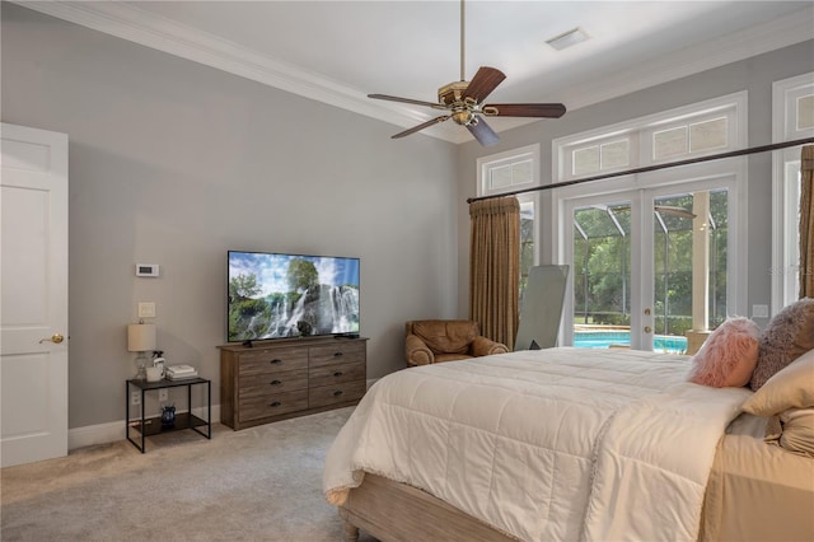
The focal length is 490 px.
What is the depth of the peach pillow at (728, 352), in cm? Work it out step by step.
Endpoints: (693, 356), (758, 356)
True span ≈ 26.4 cm
Span in the image = 758 - 693 = 65 px
Depth = focal length × true span / span in the image = 490 × 26.4 / 65 = 199.0 cm
